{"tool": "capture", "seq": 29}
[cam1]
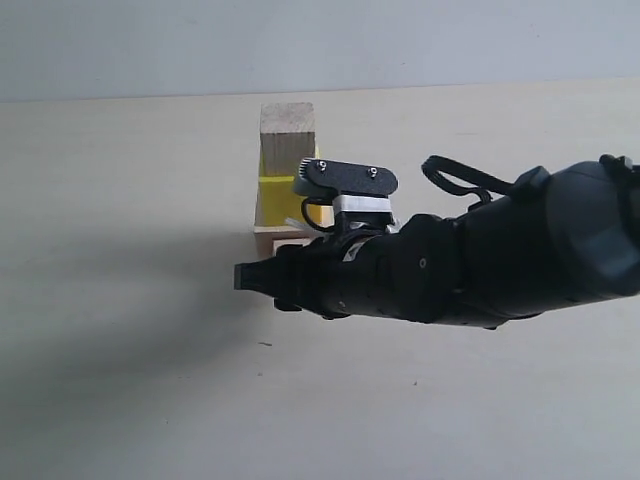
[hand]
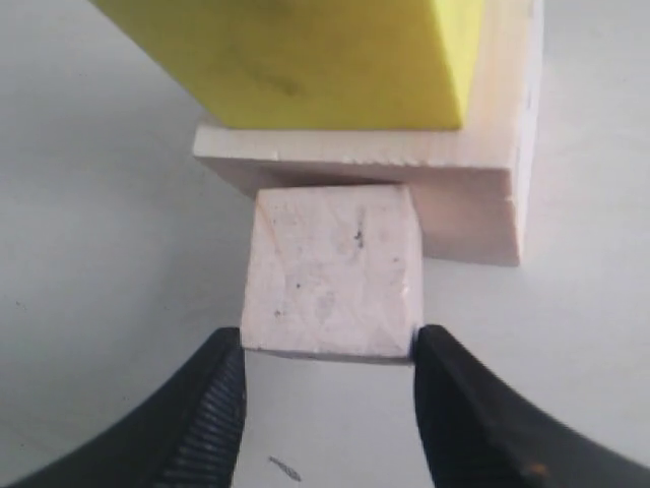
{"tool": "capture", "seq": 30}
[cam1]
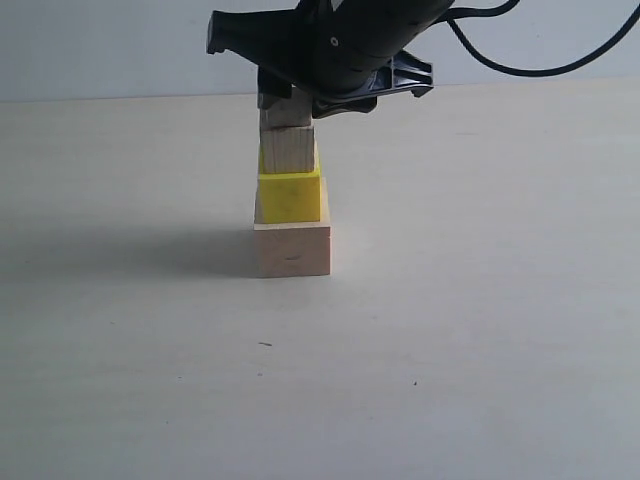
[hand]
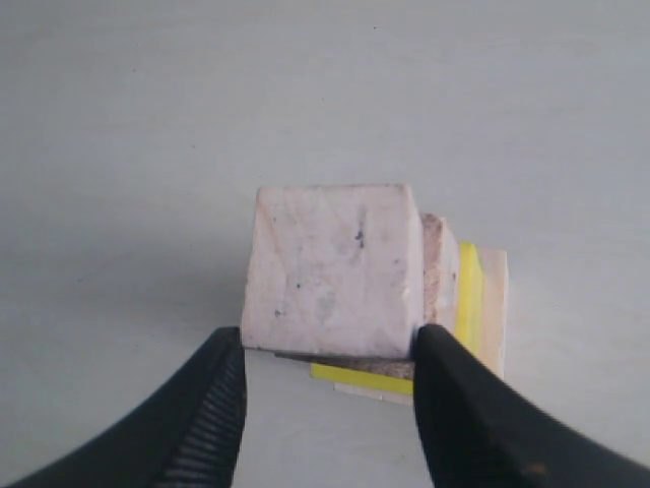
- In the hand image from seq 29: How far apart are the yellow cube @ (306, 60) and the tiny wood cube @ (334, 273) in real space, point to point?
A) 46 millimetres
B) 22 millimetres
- A
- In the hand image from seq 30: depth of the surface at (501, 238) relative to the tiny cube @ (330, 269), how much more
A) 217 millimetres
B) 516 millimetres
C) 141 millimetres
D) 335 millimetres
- A
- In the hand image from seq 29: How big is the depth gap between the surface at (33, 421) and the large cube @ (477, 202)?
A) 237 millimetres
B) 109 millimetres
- B
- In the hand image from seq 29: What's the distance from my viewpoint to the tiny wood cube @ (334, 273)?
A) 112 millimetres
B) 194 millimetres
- A
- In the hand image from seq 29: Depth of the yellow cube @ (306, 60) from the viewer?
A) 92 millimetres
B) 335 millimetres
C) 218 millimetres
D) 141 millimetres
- A
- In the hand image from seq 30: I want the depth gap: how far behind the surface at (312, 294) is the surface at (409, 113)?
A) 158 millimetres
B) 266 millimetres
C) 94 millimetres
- B
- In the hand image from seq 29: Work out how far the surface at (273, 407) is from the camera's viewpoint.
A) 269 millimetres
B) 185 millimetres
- B
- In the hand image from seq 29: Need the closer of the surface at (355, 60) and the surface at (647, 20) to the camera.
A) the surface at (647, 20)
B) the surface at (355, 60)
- B
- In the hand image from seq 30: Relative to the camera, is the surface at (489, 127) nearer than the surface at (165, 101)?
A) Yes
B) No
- A
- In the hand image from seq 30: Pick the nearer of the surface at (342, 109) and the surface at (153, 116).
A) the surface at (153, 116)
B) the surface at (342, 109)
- B
